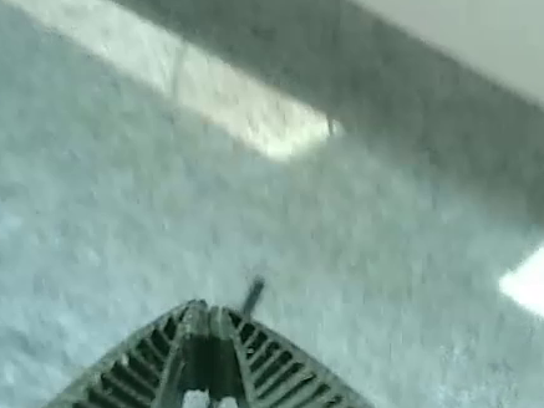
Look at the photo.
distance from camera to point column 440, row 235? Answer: around 11.7 in
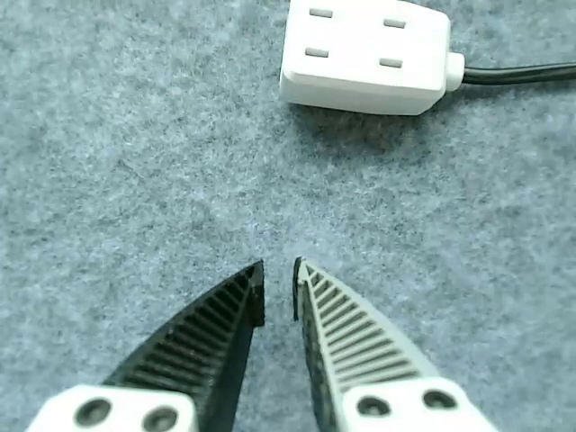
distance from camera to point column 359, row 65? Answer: around 4.5 in
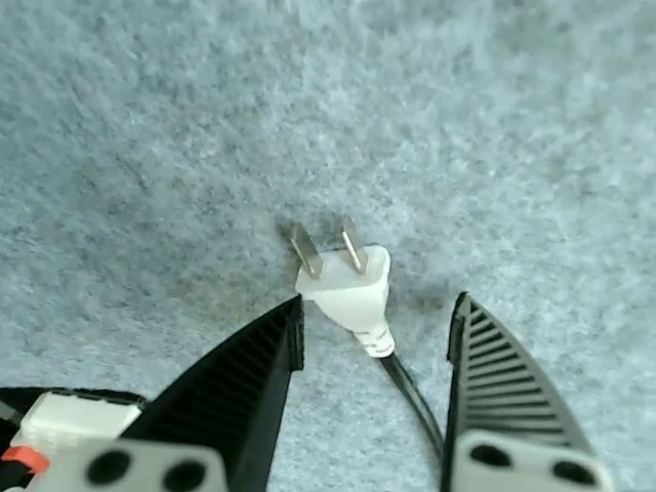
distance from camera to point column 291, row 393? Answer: around 6.9 in
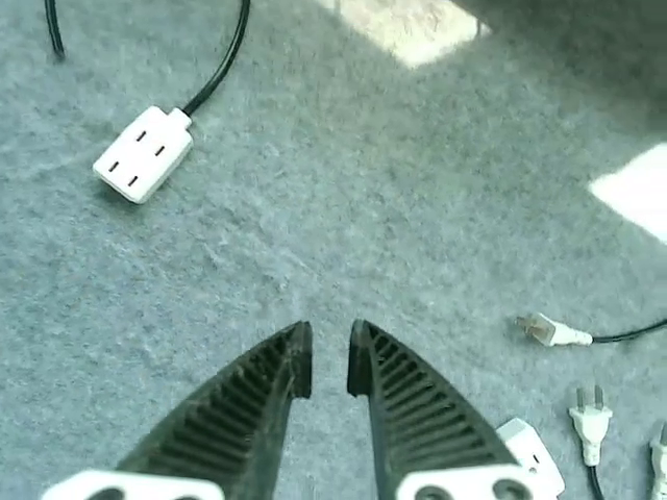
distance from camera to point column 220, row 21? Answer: around 11.0 in
